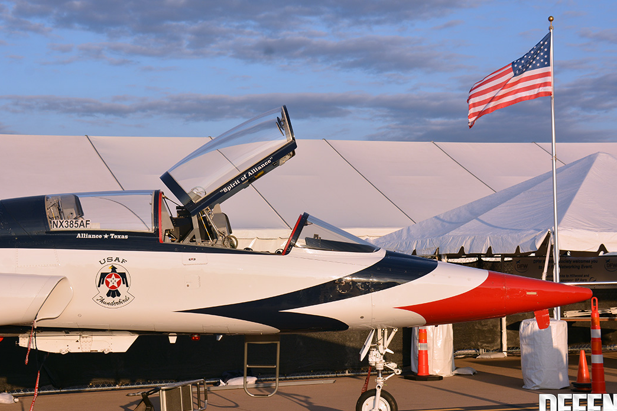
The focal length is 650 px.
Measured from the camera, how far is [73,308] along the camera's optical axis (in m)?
7.39

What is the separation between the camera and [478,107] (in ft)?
42.6

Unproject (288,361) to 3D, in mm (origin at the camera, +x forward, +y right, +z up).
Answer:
(12499, -393, -2993)

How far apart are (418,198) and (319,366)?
21.8 feet

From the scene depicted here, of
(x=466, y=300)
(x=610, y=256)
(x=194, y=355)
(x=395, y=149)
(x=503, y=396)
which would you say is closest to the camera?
(x=466, y=300)

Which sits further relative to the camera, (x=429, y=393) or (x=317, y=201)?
(x=317, y=201)

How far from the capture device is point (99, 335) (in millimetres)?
7754

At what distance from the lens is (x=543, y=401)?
833cm

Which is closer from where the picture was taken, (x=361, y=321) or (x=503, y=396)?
(x=361, y=321)

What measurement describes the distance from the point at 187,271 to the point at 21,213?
2112 mm

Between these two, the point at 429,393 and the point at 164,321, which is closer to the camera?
the point at 164,321

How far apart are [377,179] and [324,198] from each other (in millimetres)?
2243

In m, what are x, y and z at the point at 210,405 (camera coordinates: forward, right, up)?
(9.77, -1.48, -3.01)

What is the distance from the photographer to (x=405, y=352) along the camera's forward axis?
13.2 m

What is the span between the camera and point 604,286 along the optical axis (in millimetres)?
15617

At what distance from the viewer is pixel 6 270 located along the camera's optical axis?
7.31 metres

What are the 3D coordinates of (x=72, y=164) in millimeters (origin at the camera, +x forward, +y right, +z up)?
(16810, -6128, 1076)

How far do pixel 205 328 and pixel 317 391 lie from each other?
13.2ft

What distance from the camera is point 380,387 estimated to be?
7763 millimetres

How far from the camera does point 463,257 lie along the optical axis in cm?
1318

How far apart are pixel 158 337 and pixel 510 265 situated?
798cm

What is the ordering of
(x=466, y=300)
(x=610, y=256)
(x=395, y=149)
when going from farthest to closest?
1. (x=395, y=149)
2. (x=610, y=256)
3. (x=466, y=300)

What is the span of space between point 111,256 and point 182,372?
525cm
